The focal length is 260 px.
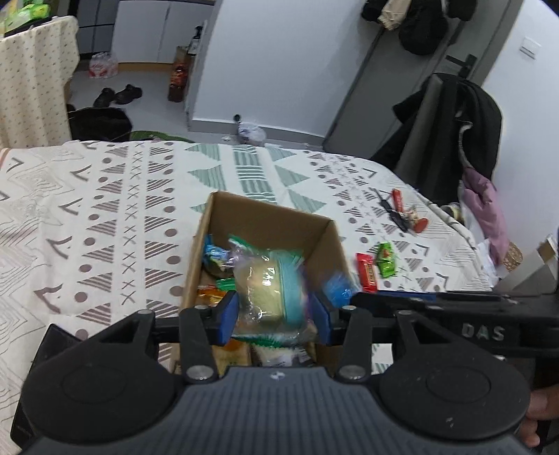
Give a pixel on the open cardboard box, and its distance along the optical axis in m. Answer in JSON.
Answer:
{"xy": [269, 209], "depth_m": 0.312}

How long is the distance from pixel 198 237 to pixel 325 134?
172.2 centimetres

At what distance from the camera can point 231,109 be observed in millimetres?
1402

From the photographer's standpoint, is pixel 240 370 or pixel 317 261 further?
pixel 317 261

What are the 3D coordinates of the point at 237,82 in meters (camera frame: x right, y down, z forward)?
(-0.221, -0.848, 1.279)

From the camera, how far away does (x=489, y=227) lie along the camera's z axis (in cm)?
60.5

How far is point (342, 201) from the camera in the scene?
1.724ft

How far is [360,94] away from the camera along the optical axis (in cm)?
142.6

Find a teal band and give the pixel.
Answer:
(291,292)

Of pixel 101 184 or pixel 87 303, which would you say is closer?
pixel 87 303

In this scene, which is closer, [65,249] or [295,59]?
[65,249]

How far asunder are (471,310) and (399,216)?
508 millimetres

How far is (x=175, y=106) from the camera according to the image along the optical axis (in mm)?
1555

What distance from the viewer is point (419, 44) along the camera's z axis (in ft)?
2.903

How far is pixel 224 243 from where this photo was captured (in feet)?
1.129

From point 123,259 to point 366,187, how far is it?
1.754 feet

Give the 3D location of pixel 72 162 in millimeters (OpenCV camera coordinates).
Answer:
(-386, -135, 367)

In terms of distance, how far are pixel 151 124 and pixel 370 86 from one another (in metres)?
1.345

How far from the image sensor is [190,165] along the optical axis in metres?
0.460
